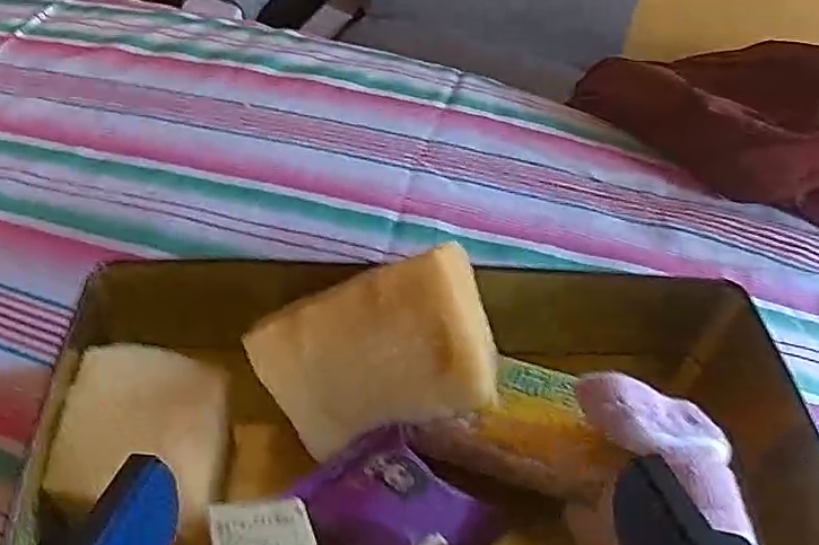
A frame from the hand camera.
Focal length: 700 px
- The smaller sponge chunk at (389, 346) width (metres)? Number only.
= 0.050
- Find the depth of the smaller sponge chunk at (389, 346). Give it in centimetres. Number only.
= 21.9
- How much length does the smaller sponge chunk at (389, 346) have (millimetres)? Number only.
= 74
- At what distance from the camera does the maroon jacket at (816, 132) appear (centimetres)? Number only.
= 36.1
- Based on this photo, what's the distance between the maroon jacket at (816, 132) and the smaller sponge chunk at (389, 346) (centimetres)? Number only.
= 31.4
